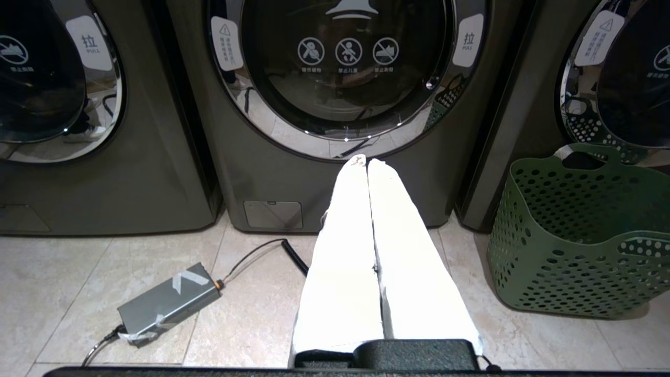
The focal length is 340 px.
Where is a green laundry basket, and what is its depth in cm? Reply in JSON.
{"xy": [557, 271], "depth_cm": 70.6}
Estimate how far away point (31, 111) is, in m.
0.74
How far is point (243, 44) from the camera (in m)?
0.65
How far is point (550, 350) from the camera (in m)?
0.79
